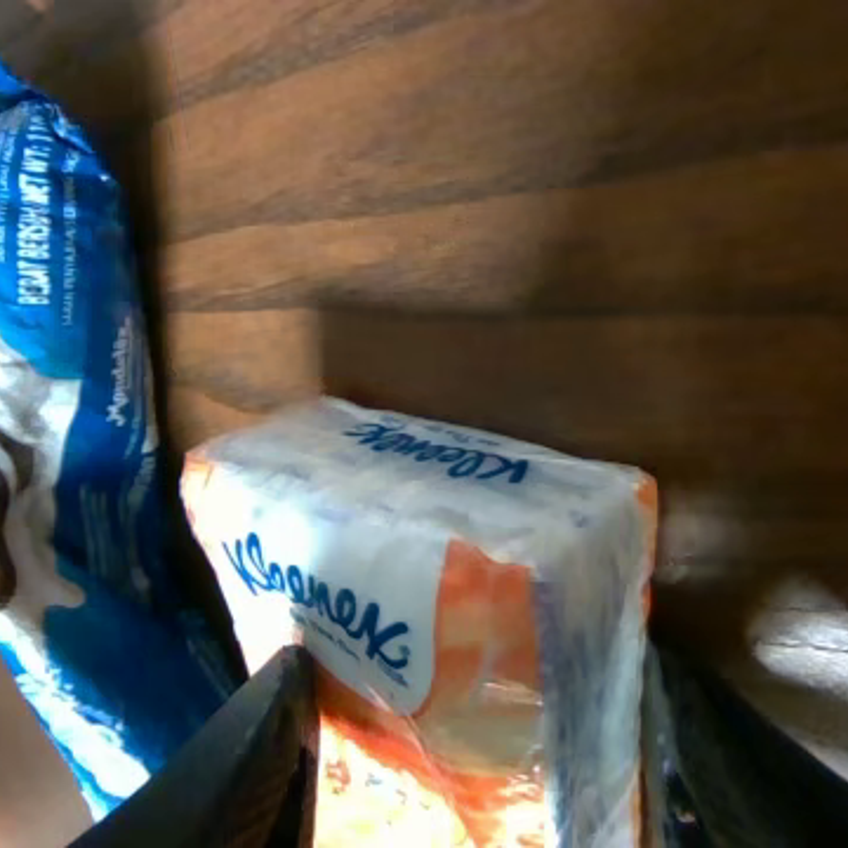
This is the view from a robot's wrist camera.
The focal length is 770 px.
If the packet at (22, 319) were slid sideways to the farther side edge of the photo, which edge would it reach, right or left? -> Right.
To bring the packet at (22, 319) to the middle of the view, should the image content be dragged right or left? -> Right.
